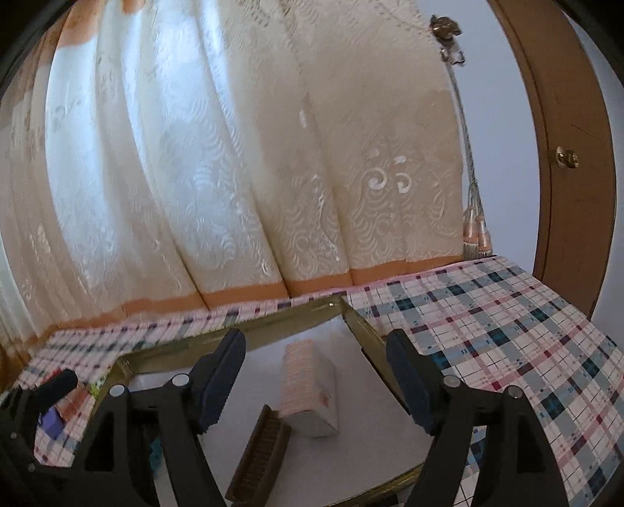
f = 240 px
[INFO] proximity winner the spot at pixel (459, 157) vs the spot at pixel (295, 435): the spot at pixel (295, 435)
[INFO] depth at the spot at pixel (129, 308): 15.4 in
[INFO] the spot at pixel (490, 245) depth from viewpoint: 14.9 in
